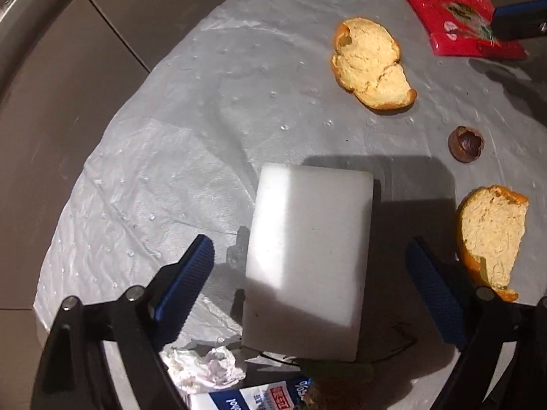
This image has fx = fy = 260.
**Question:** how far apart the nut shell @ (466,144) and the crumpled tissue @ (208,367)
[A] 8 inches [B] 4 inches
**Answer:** [A]

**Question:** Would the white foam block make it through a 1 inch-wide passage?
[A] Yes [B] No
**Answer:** [B]

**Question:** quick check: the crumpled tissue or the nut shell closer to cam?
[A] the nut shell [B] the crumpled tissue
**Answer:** [B]

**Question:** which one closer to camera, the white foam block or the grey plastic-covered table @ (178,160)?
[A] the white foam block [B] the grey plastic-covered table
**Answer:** [A]

